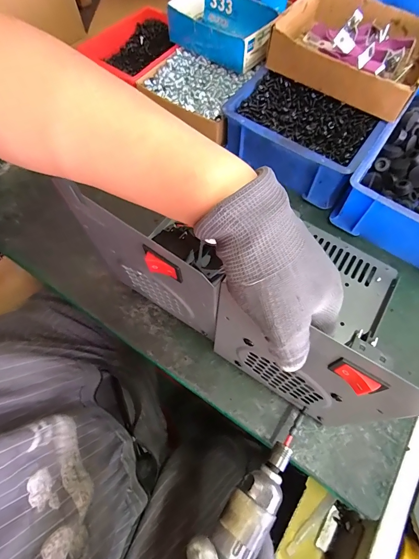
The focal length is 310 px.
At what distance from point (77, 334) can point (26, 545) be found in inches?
11.78

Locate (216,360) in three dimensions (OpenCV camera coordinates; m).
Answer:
(0.009, 0.096, 0.364)

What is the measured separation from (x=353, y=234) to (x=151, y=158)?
365 mm

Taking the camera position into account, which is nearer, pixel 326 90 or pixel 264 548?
pixel 264 548

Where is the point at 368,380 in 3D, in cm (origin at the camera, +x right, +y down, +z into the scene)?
(9.7, 6.1, 18.1)

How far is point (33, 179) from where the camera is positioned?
471 mm

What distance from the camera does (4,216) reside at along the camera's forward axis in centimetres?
44.6

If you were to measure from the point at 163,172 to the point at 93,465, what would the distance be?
32.6cm

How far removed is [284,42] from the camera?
428mm

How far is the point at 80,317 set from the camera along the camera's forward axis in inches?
19.97

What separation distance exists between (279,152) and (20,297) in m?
0.521

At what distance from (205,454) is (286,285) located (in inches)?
17.70

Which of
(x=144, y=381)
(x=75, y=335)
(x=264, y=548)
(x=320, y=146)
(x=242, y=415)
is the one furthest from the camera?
(x=144, y=381)

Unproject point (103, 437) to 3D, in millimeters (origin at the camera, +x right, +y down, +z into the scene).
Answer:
(-129, 194, 378)

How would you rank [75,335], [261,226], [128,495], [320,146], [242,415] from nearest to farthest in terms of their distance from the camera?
[261,226] → [242,415] → [128,495] → [320,146] → [75,335]

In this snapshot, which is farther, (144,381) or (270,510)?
(144,381)

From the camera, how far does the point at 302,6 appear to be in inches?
18.36

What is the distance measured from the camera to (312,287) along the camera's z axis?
0.558 ft

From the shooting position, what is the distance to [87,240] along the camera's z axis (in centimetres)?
43.1

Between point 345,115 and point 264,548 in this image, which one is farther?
point 345,115

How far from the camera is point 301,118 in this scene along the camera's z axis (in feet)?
1.544

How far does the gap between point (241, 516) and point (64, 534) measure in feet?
0.492

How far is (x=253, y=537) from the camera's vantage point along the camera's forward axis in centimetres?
25.0
